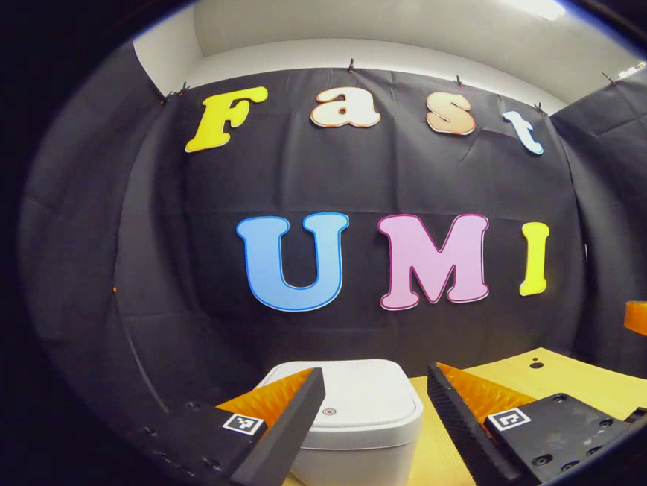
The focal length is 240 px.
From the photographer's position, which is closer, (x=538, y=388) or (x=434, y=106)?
(x=538, y=388)

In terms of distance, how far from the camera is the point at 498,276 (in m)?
0.599

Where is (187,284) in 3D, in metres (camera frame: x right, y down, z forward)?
(-0.454, 0.142, 0.682)

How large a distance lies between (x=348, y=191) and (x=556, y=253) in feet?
2.700

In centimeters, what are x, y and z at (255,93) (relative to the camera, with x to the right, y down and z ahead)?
(-27.9, -59.2, 66.4)

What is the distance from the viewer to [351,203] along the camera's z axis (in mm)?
642

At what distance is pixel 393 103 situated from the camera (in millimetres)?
635

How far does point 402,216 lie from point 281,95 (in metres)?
0.619

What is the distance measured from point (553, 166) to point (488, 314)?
29.59 inches

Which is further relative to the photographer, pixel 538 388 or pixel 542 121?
pixel 542 121

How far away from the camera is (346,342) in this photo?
647 mm

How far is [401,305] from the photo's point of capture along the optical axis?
629mm

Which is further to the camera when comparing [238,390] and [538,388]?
[238,390]

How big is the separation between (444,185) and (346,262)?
0.385 metres

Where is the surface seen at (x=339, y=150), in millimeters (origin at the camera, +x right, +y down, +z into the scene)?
(36, -303, 644)

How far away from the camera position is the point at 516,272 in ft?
1.941

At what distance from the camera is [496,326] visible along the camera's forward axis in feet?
1.969

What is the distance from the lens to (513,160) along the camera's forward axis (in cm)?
59.3

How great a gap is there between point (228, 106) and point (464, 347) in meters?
1.257

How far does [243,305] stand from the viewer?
669 mm

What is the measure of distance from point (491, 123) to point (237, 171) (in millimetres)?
896
